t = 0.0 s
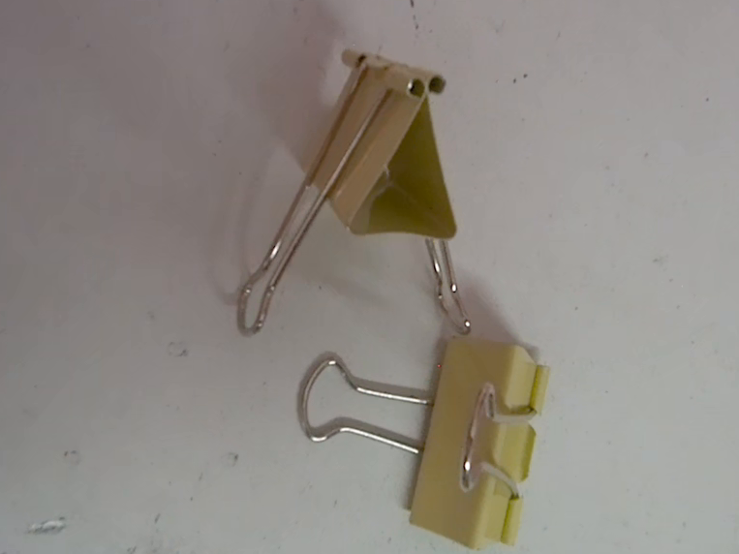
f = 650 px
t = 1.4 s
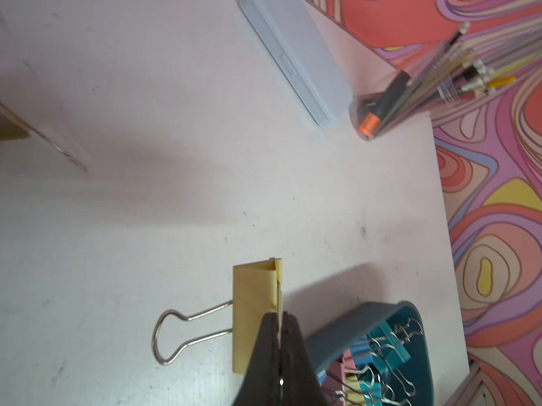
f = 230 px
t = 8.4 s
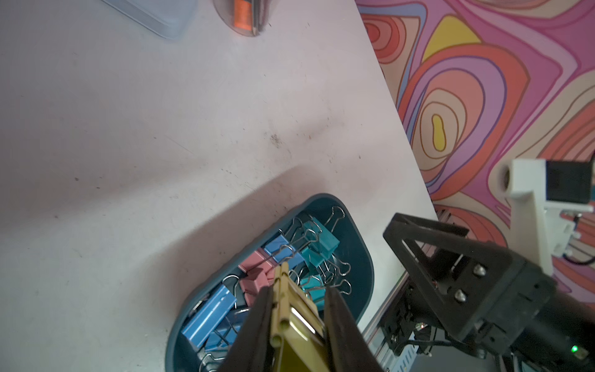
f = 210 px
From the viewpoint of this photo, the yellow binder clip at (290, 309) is 7 cm away.
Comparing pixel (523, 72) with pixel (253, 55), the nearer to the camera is pixel (253, 55).
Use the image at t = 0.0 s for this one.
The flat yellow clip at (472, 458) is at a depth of 17 cm.
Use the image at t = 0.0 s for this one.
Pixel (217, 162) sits 17 cm from the camera.
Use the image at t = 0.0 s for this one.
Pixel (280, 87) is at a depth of 18 cm.
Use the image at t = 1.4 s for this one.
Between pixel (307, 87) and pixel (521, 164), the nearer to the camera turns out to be pixel (307, 87).
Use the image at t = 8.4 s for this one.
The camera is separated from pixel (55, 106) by 20 cm.
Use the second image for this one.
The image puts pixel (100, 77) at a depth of 20 cm.
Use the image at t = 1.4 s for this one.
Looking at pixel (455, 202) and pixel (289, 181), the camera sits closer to pixel (289, 181).
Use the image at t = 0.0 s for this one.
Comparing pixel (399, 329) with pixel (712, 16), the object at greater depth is pixel (712, 16).
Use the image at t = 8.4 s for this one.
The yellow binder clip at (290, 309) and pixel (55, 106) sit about 28 cm from each other.
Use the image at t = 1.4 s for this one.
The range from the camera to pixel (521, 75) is 53 cm.
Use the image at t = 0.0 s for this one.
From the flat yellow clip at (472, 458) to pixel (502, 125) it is 10 cm.
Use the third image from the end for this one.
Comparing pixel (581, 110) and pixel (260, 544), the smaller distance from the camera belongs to pixel (260, 544).
